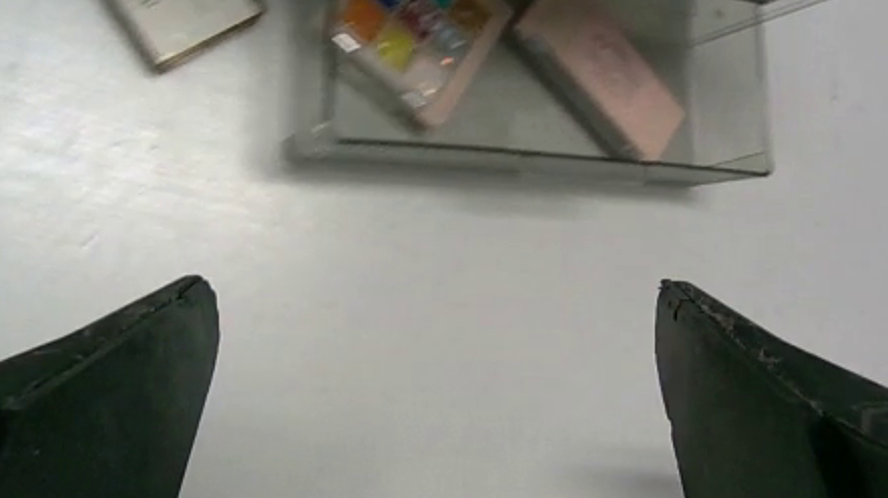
What's the approach distance from the fingertips to the peach palette at (x=420, y=21)?
Answer:
8.0 in.
how far left or right do the fingers have to go to be in line with the peach palette at (x=420, y=21)
Answer:
0.5 in to the left.
